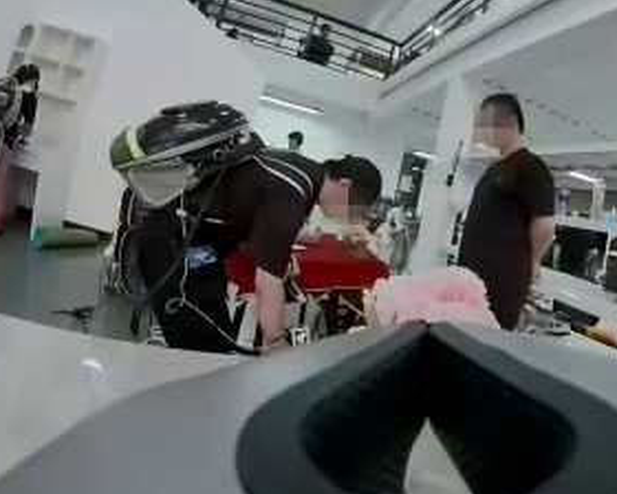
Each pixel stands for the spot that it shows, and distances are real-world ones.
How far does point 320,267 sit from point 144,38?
3.117 meters

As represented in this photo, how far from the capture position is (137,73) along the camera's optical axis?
3099mm

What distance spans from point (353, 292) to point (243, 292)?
753 millimetres

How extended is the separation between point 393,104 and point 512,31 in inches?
103.48

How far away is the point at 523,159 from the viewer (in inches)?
44.59

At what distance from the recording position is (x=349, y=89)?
4.803m

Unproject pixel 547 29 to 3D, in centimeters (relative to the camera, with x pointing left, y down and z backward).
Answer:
(-151.0, -141.4, -147.7)

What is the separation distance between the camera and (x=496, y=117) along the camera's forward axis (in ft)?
4.160

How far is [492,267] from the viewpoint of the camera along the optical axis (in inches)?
47.38

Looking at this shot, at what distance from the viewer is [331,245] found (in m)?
1.884

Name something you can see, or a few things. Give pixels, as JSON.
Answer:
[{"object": "flowers", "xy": [430, 296]}]

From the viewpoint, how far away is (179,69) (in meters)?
3.198

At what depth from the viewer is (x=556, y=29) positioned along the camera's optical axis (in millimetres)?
1404

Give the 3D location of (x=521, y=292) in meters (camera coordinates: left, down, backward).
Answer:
(-0.834, 0.224, -1.182)

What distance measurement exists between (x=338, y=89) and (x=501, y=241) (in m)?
4.342

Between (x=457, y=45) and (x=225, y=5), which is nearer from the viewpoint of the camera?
(x=457, y=45)
